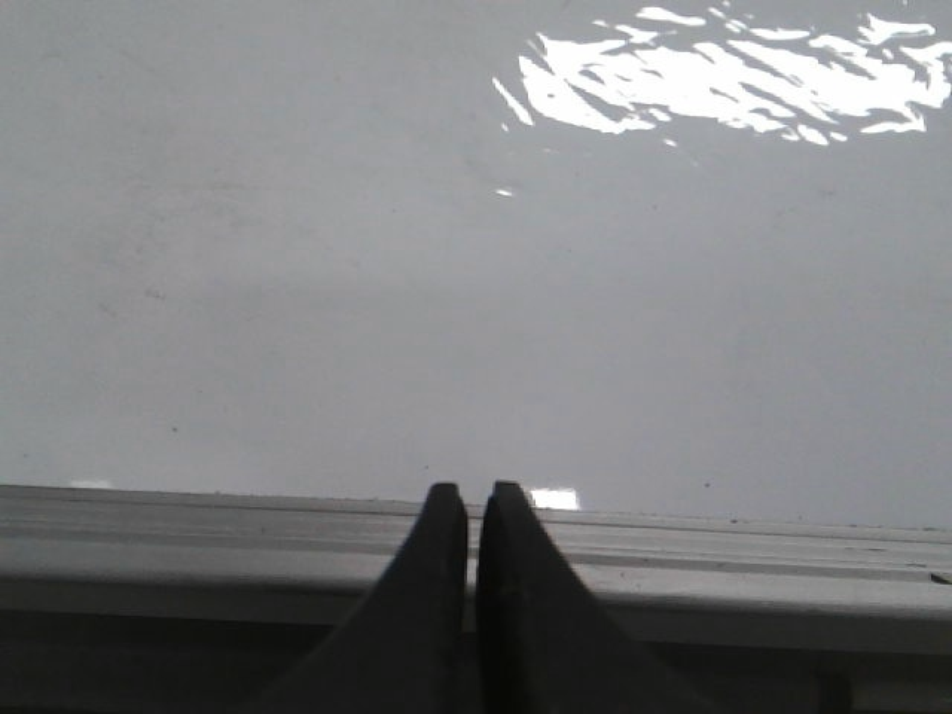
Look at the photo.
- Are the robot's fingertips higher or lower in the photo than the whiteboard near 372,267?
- The robot's fingertips are lower in the photo.
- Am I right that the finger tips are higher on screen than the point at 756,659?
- Yes.
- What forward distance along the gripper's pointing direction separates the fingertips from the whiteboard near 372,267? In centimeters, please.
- 7 cm from the fingertips.
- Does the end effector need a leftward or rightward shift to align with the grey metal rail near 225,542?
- It's left for the grey metal rail near 225,542.
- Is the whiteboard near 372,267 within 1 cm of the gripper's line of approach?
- no
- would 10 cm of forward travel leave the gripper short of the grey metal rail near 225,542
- no
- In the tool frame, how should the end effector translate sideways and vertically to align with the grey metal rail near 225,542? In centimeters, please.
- You'd move 5 cm left and 3 cm down.
